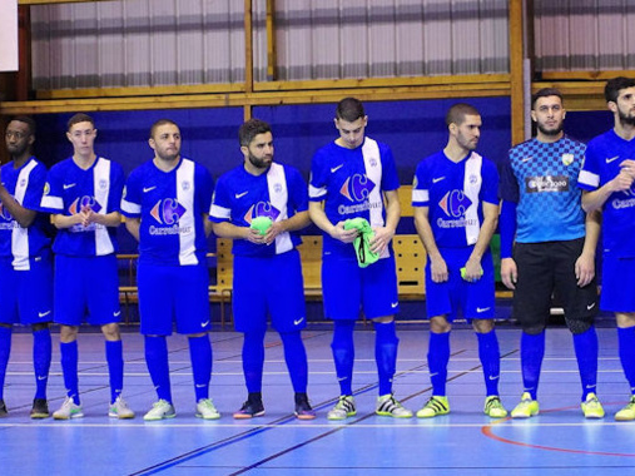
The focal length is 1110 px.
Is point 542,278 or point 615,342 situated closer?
point 542,278

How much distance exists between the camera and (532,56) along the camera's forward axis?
18.4 m

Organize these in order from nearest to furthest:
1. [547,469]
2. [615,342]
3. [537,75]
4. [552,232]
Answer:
[547,469]
[552,232]
[615,342]
[537,75]

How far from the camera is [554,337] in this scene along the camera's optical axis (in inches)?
583

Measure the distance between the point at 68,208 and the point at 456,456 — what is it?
138 inches

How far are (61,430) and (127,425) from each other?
44cm

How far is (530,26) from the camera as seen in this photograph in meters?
18.3

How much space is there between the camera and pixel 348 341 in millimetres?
7733

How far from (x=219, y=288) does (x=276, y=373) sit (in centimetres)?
780

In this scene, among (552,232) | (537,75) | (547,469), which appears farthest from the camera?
(537,75)

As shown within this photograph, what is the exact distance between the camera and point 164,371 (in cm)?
781

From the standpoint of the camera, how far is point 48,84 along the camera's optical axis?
20170 mm

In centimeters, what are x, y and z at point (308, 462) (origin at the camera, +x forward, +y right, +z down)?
(593, -5, 120)

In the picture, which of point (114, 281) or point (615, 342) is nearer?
point (114, 281)

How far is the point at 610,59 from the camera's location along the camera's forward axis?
1833cm

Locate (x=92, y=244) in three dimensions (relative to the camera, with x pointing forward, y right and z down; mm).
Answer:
(7890, -1603, 49)

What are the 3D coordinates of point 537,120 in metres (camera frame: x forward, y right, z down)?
(7.35, 1.45, -0.77)

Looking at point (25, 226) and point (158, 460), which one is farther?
point (25, 226)

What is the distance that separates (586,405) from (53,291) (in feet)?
12.5

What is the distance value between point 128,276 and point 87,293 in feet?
38.3

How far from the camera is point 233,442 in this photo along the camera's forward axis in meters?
6.67

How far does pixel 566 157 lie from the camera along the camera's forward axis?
24.0 ft

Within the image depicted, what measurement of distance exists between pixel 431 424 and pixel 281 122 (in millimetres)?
12425
